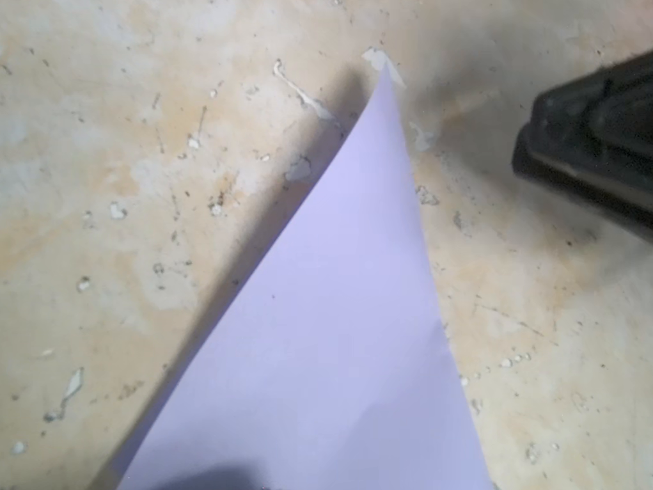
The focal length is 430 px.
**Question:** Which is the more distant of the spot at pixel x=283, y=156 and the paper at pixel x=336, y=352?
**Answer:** The spot at pixel x=283, y=156.

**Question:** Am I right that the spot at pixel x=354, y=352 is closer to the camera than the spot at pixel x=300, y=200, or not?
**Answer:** Yes.

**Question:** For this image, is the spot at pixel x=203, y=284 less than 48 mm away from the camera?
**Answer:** No.

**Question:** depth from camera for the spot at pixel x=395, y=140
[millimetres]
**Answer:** 136 mm.

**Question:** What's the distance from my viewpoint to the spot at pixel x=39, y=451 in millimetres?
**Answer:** 77 mm.

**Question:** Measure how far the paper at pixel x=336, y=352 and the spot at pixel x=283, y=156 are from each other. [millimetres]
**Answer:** 59 mm.

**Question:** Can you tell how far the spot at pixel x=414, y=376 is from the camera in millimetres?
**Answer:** 118 mm.

